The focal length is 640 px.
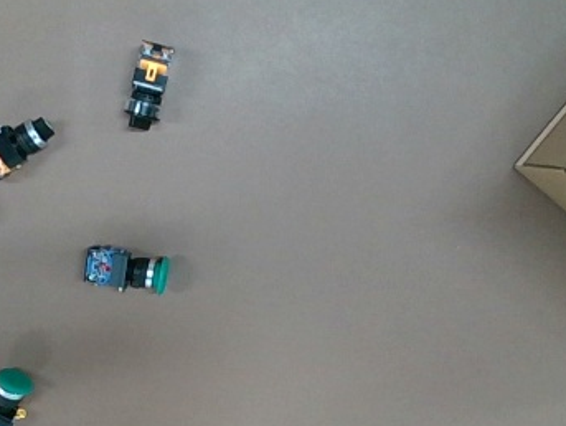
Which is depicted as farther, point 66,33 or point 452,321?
point 452,321

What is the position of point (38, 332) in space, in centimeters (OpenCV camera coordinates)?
(-24.8, 12.1, 61.7)

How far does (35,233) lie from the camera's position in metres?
0.604

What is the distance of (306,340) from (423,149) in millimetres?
220

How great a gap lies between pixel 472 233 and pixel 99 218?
36.9 cm

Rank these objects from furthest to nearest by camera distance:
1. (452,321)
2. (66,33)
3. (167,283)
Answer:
1. (452,321)
2. (167,283)
3. (66,33)

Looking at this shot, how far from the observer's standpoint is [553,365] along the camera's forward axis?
0.694m

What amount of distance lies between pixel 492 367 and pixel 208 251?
32.1 cm

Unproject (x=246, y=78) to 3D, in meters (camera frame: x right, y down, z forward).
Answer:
(-0.036, -0.125, 0.613)

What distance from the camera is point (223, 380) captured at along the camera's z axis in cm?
64.9

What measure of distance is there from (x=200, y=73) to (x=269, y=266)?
19.7cm

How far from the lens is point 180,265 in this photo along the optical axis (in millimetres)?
627

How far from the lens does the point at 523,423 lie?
699mm

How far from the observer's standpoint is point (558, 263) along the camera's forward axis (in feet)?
2.226

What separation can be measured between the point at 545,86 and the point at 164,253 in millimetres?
395

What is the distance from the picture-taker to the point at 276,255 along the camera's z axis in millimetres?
639

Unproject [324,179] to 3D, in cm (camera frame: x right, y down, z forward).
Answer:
(3.8, -3.2, 63.6)

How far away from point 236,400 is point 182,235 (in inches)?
7.25

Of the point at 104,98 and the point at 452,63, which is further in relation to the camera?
the point at 452,63

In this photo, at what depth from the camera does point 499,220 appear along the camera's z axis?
26.15 inches

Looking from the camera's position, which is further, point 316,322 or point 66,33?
point 316,322

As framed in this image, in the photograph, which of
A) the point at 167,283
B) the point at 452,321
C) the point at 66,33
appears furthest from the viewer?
the point at 452,321

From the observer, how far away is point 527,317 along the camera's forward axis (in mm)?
683
